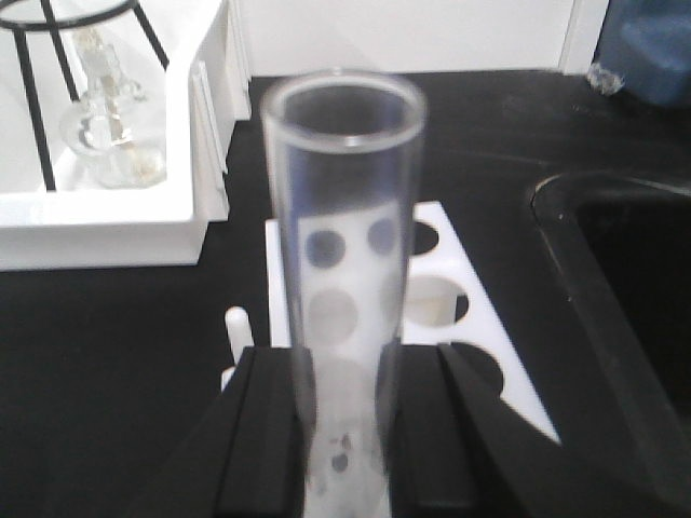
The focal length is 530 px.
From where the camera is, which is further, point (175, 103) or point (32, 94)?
point (32, 94)

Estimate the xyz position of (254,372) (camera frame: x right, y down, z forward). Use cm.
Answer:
(-1.8, 2.4, 10.5)

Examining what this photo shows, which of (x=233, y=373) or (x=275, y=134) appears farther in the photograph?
(x=233, y=373)

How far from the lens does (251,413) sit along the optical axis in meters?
0.091

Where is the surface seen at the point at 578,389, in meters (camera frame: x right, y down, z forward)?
(0.109, 0.067, 0.257)

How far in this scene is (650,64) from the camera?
16.74 inches

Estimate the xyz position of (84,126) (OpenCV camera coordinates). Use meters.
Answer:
(-0.169, -0.078, 0.344)

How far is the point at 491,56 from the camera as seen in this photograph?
0.521 metres

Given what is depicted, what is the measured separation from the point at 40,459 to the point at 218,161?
0.586 feet

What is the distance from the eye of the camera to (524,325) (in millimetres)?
288

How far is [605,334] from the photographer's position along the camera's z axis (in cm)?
28.1

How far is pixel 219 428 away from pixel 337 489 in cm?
3.4

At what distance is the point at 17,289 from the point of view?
0.315 metres

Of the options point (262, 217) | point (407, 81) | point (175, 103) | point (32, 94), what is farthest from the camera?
point (407, 81)

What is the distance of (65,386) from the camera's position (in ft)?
0.867

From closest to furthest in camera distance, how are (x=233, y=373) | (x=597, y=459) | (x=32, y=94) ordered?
(x=233, y=373) < (x=597, y=459) < (x=32, y=94)

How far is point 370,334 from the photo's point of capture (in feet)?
0.278

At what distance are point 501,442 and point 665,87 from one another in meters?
0.440

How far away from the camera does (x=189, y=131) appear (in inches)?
10.67

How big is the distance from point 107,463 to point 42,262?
145 millimetres

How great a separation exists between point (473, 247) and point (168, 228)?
18.3cm

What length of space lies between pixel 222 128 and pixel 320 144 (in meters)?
0.337

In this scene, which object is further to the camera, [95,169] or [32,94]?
[95,169]
